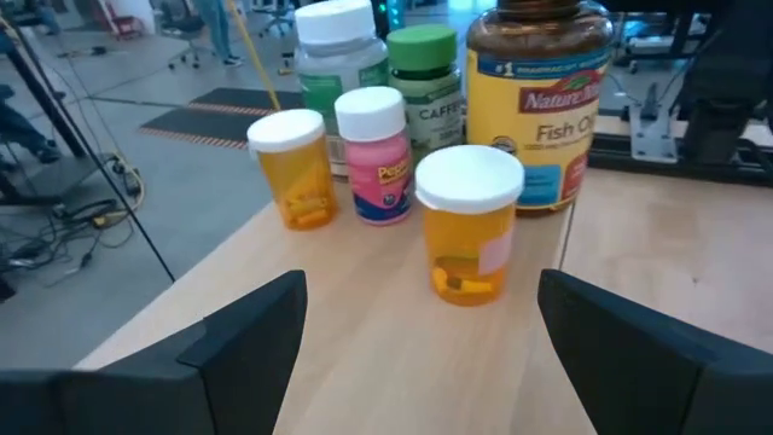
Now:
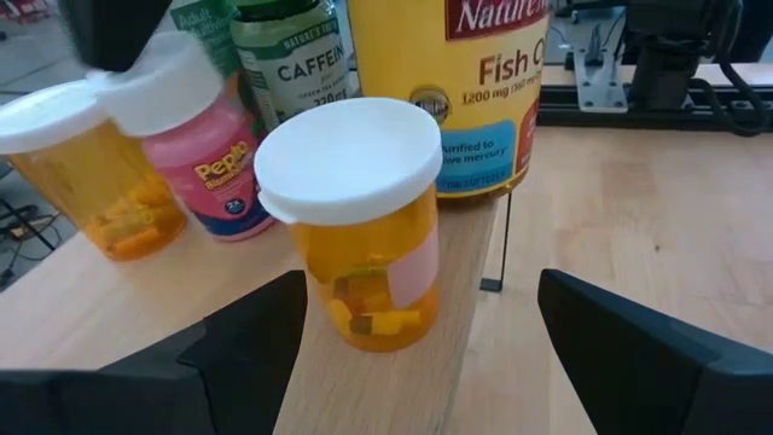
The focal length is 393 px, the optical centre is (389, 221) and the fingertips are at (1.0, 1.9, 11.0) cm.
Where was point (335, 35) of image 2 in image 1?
[459, 92]
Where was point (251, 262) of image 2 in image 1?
[389, 242]
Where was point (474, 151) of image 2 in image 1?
[532, 180]
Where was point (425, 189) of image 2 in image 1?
[512, 201]
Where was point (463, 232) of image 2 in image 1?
[523, 234]
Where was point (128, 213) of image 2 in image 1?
[312, 198]
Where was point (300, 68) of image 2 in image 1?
[435, 112]
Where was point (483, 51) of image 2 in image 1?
[541, 121]
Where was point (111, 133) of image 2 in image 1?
[320, 144]
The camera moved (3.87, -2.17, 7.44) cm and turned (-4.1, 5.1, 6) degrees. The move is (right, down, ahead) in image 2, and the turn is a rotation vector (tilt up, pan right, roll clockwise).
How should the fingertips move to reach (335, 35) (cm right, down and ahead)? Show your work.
Match in image 1: (459, 92)
Lens distortion: small
With the camera's turn undone = (459, 92) rotated by (4.1, -5.1, -6) degrees = (409, 57)
Parallax in x = 409 - 335 = 74 px
Pixels from centre = 409 - 389 = 20 px
Depth = (focal length * move right - pixels from centre * move ahead) / parallax = (393 * 3.87 - 20 * 7.44) / 74 = (1520.91 - 148.8) / 74 = 1372.11 / 74 = 18.5 cm
Right of the camera = (x - centre x) * depth / focal length = (335 - 389) * 18.5 / 393 = -2.5 cm
Down from the camera = (y - centre y) * depth / focal length = (35 - 221) * 18.5 / 393 = -8.8 cm
Offset = (right, down, depth) - fingertips = (-2.5, -8.8, 18.5) - (1.0, 1.9, 11.0) = (-3.5, -10.7, 7.5) cm
Between the fingers? no
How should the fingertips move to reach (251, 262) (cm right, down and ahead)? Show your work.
Match in image 1: (389, 242)
Lens distortion: small
With the camera's turn undone = (389, 242) rotated by (4.1, -5.1, -6) degrees = (355, 216)
Parallax in x = 355 - 251 = 104 px
Pixels from centre = 355 - 389 = -34 px
Depth = (focal length * move right - pixels from centre * move ahead) / parallax = (393 * 3.87 - (-34) * 7.44) / 104 = (1520.91 - (-252.96)) / 104 = 1773.87 / 104 = 17.1 cm
Right of the camera = (x - centre x) * depth / focal length = (251 - 389) * 17.1 / 393 = -6.0 cm
Down from the camera = (y - centre y) * depth / focal length = (262 - 221) * 17.1 / 393 = 1.8 cm
Offset = (right, down, depth) - fingertips = (-6.0, 1.8, 17.1) - (1.0, 1.9, 11.0) = (-7.0, -0.1, 6.1) cm
Between the fingers? no
